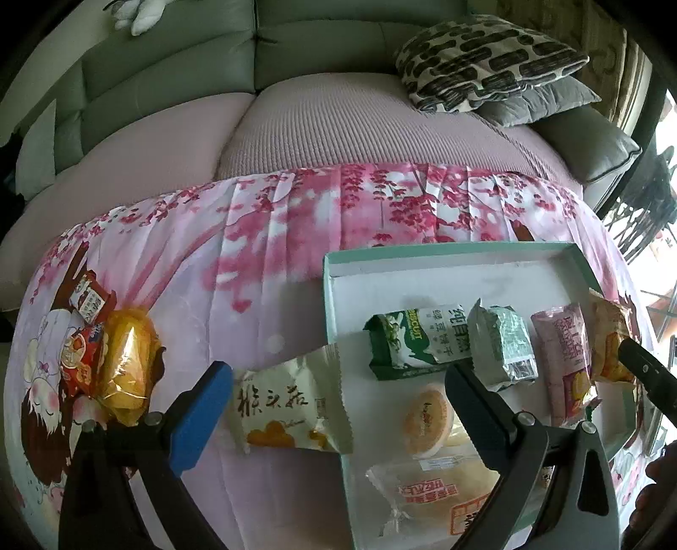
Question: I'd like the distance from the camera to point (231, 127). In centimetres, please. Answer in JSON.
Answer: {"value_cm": 46.5}

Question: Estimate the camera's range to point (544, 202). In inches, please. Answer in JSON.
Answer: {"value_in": 10.7}

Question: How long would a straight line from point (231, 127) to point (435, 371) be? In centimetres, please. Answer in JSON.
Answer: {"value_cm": 60.2}

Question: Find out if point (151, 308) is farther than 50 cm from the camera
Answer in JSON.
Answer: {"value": false}

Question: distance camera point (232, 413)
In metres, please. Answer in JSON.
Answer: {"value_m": 0.144}

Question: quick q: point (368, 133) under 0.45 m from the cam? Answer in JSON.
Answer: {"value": true}

